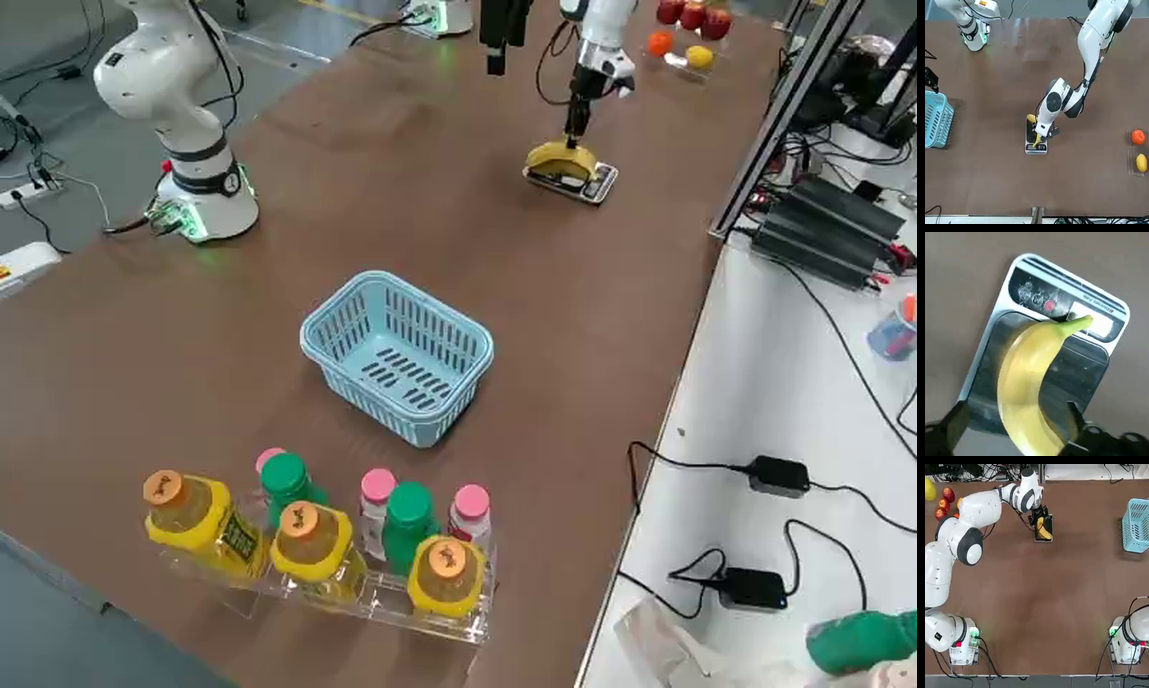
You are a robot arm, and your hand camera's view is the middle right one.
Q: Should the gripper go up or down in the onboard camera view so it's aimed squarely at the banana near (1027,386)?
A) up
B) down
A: A) up
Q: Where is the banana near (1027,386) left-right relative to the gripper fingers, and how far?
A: 0.008 metres to the right.
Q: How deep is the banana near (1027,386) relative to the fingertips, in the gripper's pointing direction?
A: 0.014 metres.
